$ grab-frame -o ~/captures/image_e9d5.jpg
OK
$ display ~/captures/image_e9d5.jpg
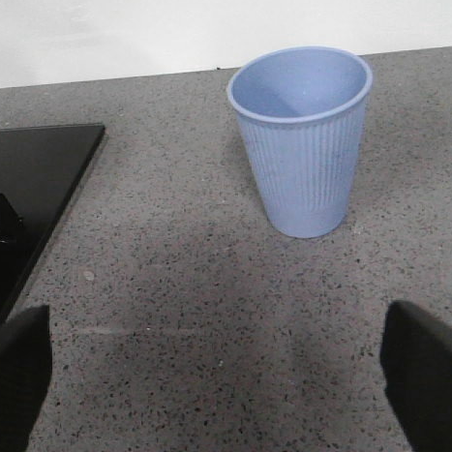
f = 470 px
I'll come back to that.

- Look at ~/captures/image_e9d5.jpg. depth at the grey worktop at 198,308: 30.1 cm
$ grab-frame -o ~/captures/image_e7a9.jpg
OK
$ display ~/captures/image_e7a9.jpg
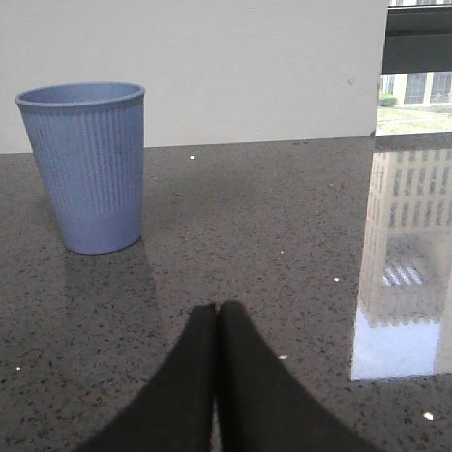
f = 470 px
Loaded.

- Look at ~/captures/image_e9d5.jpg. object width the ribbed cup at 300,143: 7.2 cm
